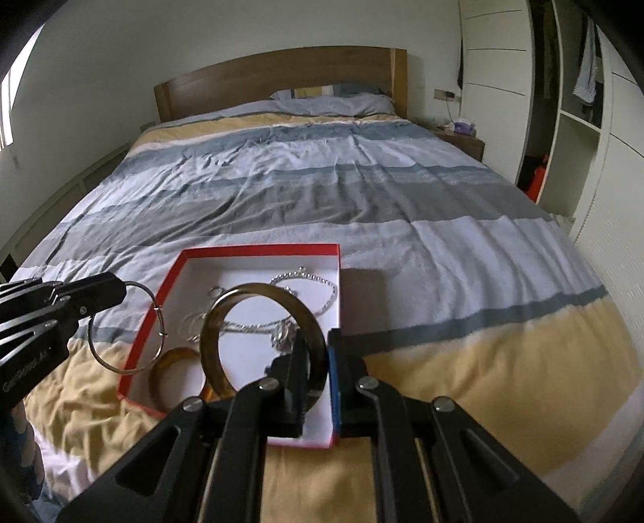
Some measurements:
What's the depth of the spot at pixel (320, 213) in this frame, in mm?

389 mm

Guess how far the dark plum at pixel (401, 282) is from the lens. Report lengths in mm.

I can't answer that: there isn't a dark plum in the photo.

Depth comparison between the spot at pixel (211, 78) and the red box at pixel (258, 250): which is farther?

The spot at pixel (211, 78)

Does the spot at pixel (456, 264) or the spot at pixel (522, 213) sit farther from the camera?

The spot at pixel (522, 213)

